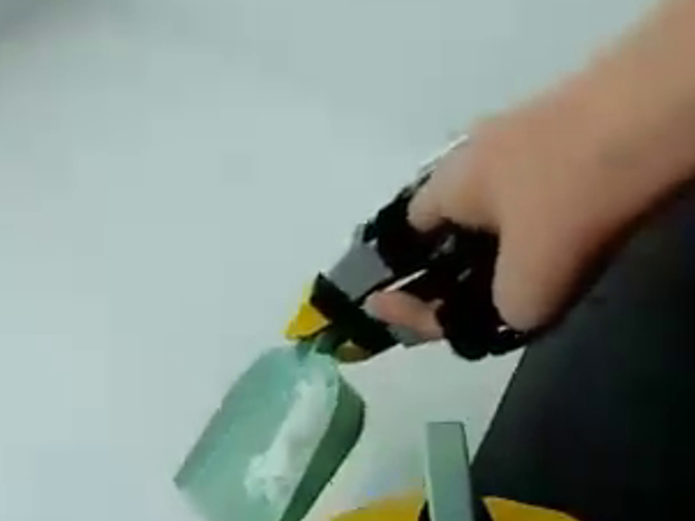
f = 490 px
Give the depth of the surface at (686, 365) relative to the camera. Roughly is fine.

~216 millimetres

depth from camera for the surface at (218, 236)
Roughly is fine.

~822 millimetres

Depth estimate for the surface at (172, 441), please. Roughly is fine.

~641 millimetres

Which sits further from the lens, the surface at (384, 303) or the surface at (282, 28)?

The surface at (282, 28)

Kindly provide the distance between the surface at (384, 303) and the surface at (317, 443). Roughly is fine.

~82 millimetres

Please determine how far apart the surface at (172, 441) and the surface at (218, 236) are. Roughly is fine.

~347 millimetres

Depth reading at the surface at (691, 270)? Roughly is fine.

~269 millimetres

